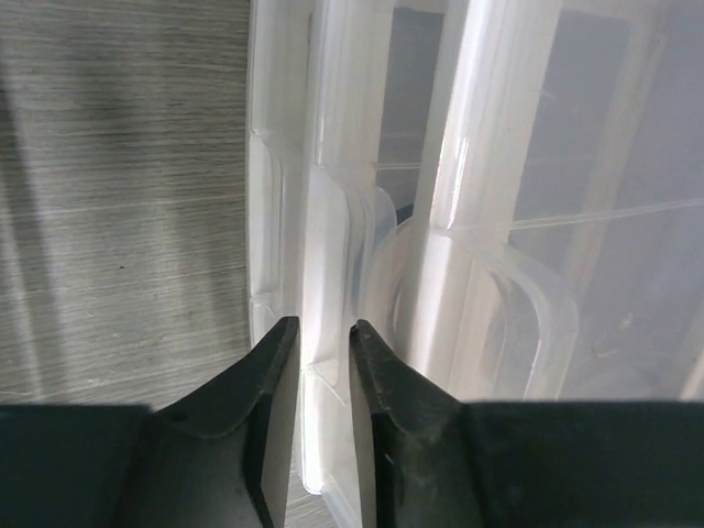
Comparing how far the surface at (x=179, y=42) and the surface at (x=194, y=274) are from the camera, the farther is the surface at (x=194, y=274).
In this image, the surface at (x=343, y=496) is behind the surface at (x=601, y=502) by roughly 18.1 centimetres.
Looking through the camera, the surface at (x=421, y=383) is about 9.2 centimetres away.
In this image, the depth of the surface at (x=536, y=485) is roughly 3.2 centimetres.
The distance of the surface at (x=179, y=42) from the surface at (x=601, y=502) is about 21.0 centimetres.
The distance between the lens and the surface at (x=245, y=84) is 21.0 centimetres.
Straight-line distance, the surface at (x=245, y=84) to the surface at (x=343, y=496): 18.9 centimetres.
The surface at (x=536, y=485) and the surface at (x=194, y=274) are 22.0 centimetres apart.
